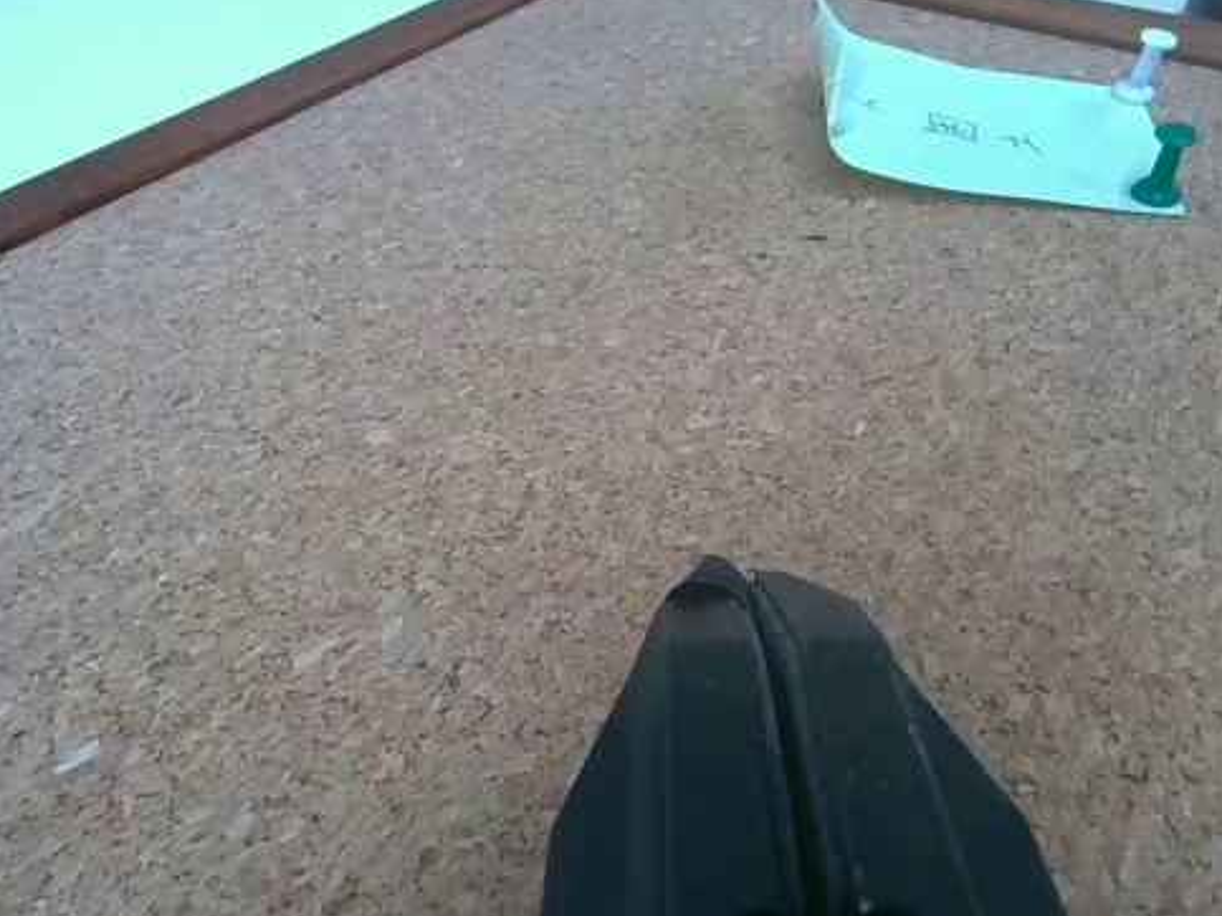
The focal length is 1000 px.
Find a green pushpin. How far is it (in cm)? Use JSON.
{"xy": [1162, 168], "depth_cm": 16.4}
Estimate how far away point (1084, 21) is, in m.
0.219
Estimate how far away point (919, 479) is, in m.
0.125
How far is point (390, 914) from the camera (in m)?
0.090
